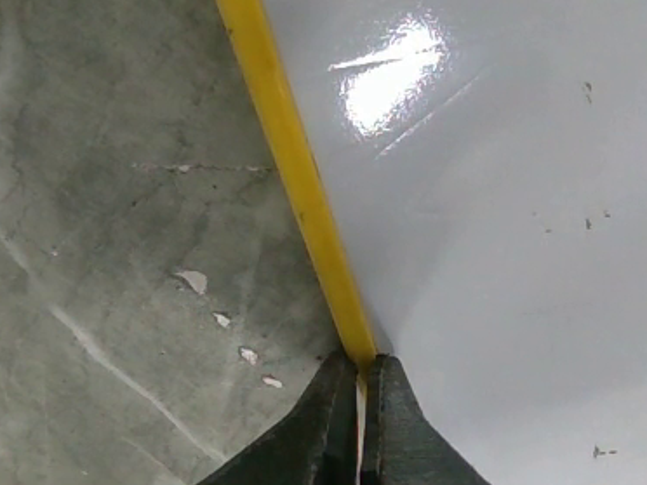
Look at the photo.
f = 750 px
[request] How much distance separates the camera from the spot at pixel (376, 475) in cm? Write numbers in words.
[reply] nine centimetres
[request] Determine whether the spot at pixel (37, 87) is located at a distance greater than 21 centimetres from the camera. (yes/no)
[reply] no
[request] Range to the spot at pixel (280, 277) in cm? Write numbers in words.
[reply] fourteen centimetres
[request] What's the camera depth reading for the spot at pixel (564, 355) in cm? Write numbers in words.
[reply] sixteen centimetres
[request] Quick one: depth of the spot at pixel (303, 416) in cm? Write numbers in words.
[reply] eleven centimetres
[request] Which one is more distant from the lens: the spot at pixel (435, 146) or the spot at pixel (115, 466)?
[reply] the spot at pixel (115, 466)
